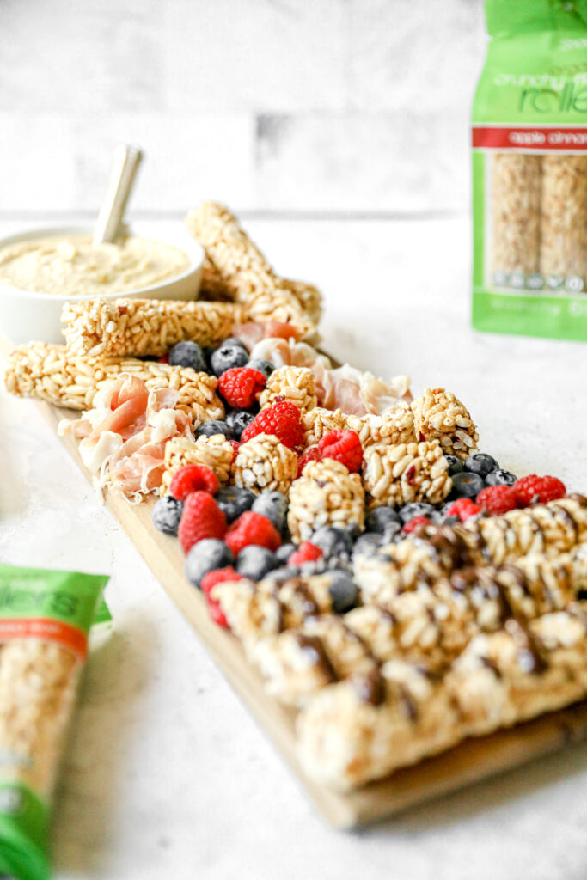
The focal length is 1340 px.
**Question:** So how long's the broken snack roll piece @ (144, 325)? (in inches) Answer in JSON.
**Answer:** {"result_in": 3.4}

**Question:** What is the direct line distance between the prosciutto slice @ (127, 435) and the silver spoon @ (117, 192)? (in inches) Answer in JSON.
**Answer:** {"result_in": 7.1}

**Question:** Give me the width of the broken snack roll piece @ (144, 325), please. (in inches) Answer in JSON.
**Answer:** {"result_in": 1.0}

